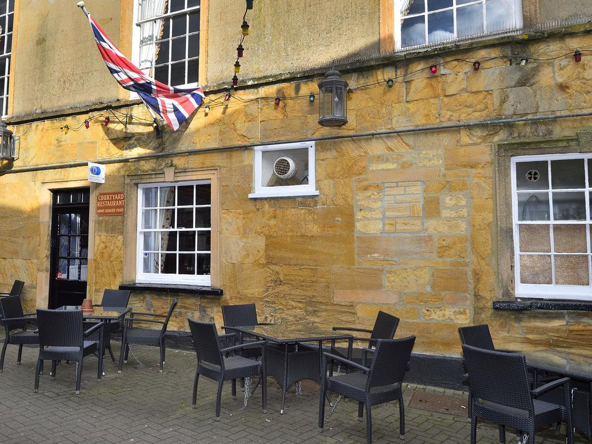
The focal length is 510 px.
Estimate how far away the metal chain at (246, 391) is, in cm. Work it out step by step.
Opposite edges: (248, 377), (246, 408)
Physical size: about 31.1 cm
Apparent size = sqrt((248 - 246)^2 + (408 - 377)^2) = 31 px
Distance from the camera = focal length * physical size / apparent size = 510 * 31.1 / 31 = 511.6 cm
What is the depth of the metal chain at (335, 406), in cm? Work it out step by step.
Opposite edges: (340, 395), (327, 417)
Physical size: about 24.8 cm
Apparent size = sqrt((340 - 327)^2 + (417 - 395)^2) = 26 px
Distance from the camera = focal length * physical size / apparent size = 510 * 24.8 / 26 = 486.5 cm
